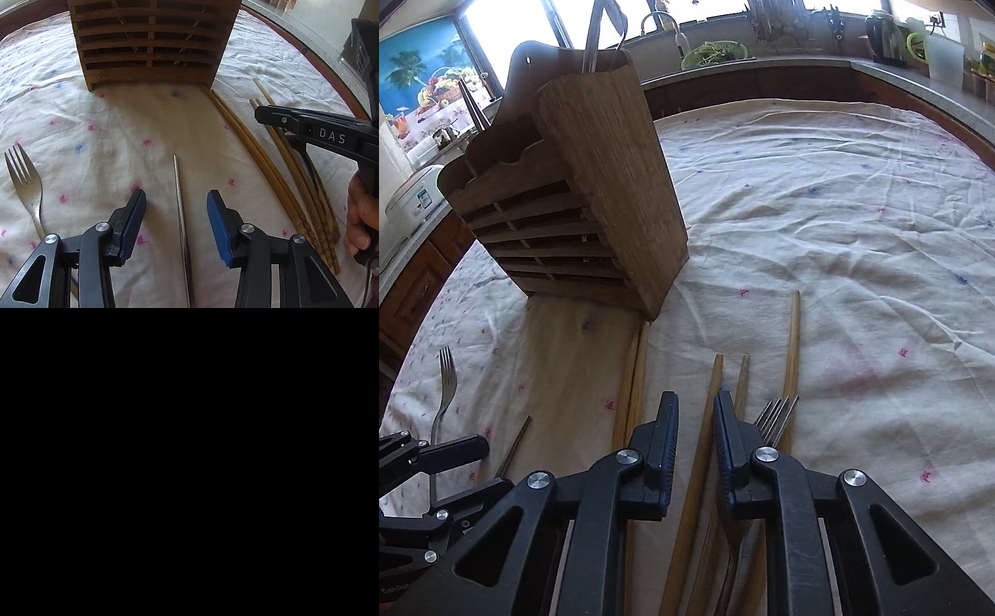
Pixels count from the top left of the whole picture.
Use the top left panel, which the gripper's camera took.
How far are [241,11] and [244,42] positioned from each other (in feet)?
0.921

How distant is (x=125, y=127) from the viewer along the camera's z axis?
0.149m

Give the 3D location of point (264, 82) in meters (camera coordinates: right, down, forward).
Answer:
(0.114, -0.104, 0.237)

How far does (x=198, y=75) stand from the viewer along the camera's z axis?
181 millimetres

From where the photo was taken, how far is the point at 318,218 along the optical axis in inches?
5.54

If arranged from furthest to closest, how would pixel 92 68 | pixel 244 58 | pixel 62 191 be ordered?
pixel 244 58
pixel 92 68
pixel 62 191

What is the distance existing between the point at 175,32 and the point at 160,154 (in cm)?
10.8

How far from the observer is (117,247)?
2.69 inches

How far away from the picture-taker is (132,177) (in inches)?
5.08

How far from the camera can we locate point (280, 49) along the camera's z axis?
1.148ft

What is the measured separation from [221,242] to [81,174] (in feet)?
0.360

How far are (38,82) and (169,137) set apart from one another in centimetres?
19.2

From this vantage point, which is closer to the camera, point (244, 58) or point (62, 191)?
point (62, 191)

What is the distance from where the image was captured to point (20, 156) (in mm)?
102

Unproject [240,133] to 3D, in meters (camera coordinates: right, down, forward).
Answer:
(0.050, -0.020, 0.171)

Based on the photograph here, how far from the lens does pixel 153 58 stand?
0.153 meters

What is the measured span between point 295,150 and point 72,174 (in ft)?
0.721

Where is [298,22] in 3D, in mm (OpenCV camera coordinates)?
(543, -616, 567)

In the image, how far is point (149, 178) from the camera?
132 mm

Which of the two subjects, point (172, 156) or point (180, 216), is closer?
point (180, 216)

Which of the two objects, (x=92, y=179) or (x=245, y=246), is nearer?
(x=245, y=246)

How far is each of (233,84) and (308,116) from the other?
0.114 metres

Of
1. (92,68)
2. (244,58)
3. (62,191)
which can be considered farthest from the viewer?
(244,58)
